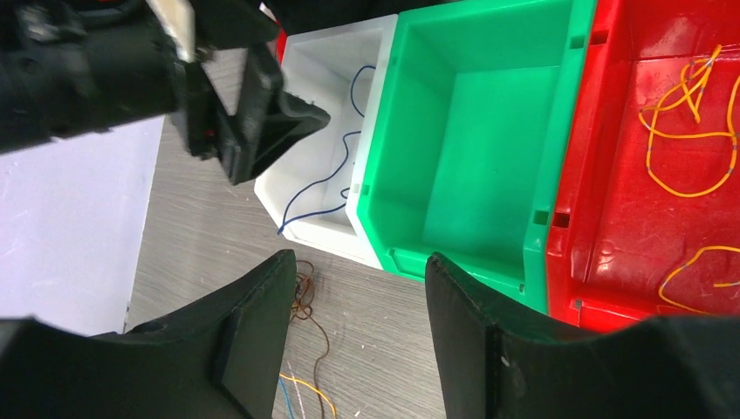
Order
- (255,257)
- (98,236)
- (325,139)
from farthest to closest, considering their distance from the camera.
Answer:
(98,236) → (255,257) → (325,139)

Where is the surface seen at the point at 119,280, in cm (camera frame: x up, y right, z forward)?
(-12.7, -47.1, 71.6)

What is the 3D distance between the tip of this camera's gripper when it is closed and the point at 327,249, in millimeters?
185

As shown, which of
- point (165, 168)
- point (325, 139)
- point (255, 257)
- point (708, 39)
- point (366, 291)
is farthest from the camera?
point (165, 168)

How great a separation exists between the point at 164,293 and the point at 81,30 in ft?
1.630

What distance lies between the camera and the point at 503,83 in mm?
283

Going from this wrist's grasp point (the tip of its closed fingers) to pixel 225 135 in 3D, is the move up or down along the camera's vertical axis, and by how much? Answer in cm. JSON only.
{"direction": "up", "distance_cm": 6.1}

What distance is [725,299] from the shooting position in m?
0.191

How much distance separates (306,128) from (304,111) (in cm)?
2.4

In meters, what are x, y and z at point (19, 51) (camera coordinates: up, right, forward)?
(0.065, -0.138, 0.150)

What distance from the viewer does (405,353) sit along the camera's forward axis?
30.8cm

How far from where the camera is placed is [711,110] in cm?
20.5

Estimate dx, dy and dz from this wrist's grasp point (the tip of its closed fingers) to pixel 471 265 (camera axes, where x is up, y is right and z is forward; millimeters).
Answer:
(-15, 71, 93)

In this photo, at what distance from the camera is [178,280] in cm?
55.4

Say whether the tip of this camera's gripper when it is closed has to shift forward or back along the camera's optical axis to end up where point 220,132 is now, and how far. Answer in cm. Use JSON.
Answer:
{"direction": "forward", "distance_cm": 6.2}

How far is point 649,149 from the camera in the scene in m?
0.220

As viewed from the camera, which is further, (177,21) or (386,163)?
(386,163)

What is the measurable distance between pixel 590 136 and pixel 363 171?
135 mm

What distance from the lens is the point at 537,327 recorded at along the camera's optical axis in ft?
0.241

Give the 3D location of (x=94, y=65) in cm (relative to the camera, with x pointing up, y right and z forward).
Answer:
(6.5, -11.8, 16.3)

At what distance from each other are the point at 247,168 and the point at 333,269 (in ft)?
0.559

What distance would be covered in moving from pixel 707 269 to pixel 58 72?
32.4 centimetres

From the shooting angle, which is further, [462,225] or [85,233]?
[85,233]

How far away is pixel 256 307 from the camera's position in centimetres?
9.6

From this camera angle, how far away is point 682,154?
0.689ft

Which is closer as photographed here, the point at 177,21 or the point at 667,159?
the point at 177,21

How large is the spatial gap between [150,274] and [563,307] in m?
0.618
